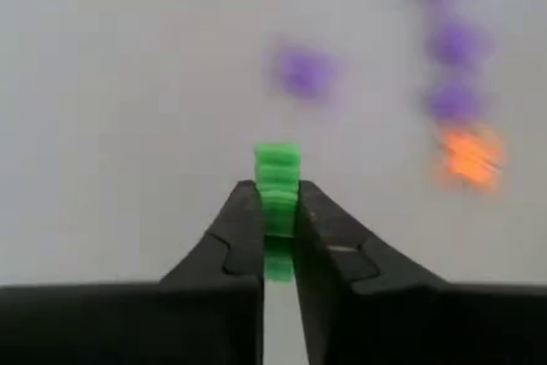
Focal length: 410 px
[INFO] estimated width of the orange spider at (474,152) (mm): 25
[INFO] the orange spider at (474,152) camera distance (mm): 177
